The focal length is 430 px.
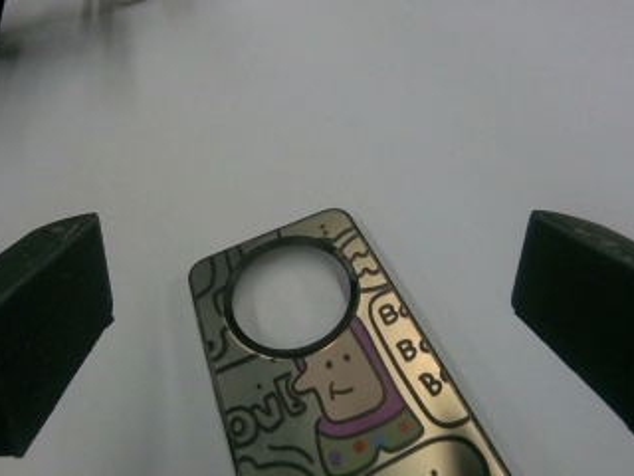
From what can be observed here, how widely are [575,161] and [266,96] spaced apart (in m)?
0.176

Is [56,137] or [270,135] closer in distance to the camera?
[270,135]

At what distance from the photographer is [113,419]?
0.162 metres

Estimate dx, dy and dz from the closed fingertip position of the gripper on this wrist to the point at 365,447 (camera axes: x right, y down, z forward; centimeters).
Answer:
(1.6, 6.0, 2.6)

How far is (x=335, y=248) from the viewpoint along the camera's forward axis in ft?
0.597

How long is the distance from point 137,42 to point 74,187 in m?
0.165

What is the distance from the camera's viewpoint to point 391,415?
143 mm

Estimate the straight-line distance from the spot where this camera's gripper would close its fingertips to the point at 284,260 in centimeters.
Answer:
8.7

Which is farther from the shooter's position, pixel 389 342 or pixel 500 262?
pixel 500 262

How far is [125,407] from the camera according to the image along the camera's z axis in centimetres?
16.4

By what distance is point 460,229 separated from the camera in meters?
0.197

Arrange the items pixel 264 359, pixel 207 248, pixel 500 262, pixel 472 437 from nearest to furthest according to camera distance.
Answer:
1. pixel 472 437
2. pixel 264 359
3. pixel 500 262
4. pixel 207 248

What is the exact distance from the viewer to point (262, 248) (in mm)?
189

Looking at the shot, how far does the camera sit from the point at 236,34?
33.2cm

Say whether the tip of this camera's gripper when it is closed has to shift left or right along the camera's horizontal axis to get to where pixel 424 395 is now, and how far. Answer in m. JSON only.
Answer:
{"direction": "right", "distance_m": 0.036}

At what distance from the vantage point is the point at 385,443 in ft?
0.457

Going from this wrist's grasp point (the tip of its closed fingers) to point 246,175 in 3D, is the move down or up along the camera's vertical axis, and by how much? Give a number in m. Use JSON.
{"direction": "up", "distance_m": 0.041}

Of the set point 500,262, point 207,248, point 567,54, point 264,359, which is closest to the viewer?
point 264,359

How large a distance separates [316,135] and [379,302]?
0.118 m

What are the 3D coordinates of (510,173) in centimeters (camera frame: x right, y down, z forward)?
(9.1, -3.1, 21.3)

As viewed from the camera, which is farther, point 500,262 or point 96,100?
point 96,100

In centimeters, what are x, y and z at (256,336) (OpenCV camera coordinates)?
(-2.5, 4.1, 17.7)

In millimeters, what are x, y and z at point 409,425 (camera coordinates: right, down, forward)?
(29, 60, 141)

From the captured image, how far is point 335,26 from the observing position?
318 mm

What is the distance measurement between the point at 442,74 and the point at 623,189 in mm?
118

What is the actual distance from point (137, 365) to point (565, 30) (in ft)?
1.006

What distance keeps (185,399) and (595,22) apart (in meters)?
0.314
